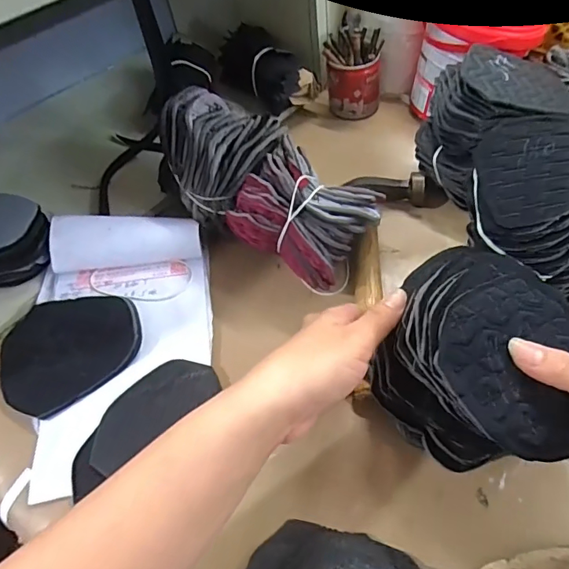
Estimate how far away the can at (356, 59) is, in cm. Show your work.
Endpoints: (354, 12), (346, 120)
Actual size ≈ 13.1 cm
Size in the image = √((354 - 346)² + (120 - 12)²) = 108 px
Focal length ≈ 460 px
Distance from the camera = focal length · actual size / size in the image = 460 · 13.1 / 108 = 55.8 cm
